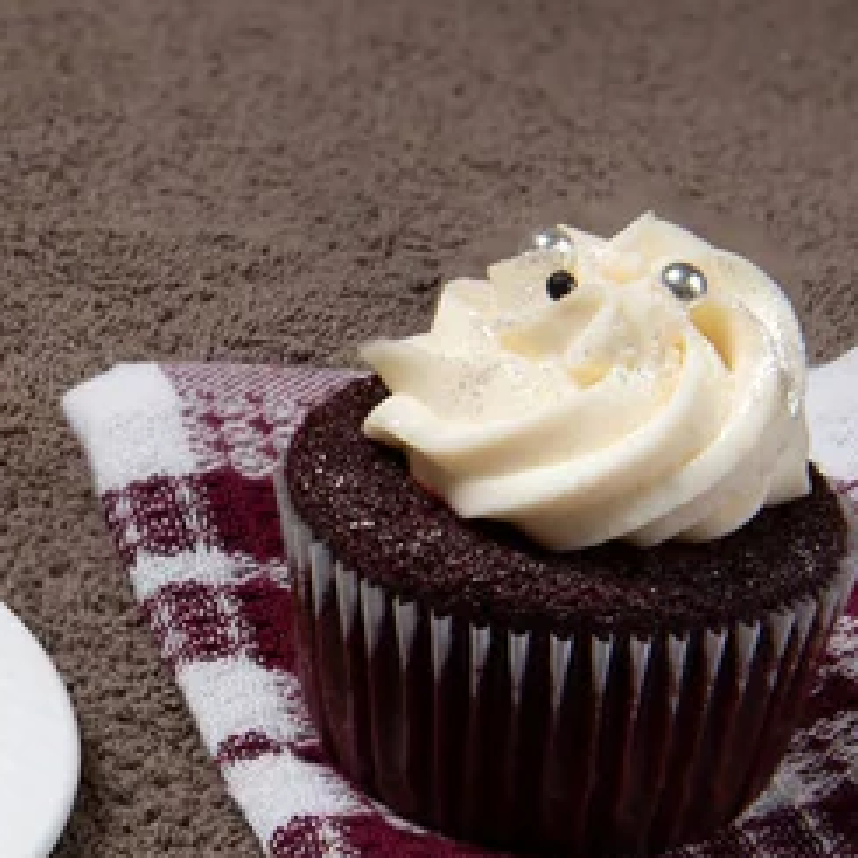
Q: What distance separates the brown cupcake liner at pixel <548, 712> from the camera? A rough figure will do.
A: 0.49 metres.
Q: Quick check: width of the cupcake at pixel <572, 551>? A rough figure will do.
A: 0.07 metres.
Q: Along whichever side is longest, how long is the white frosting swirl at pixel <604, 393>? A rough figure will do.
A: 0.06 metres.
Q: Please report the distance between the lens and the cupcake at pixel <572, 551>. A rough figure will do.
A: 0.49 metres.
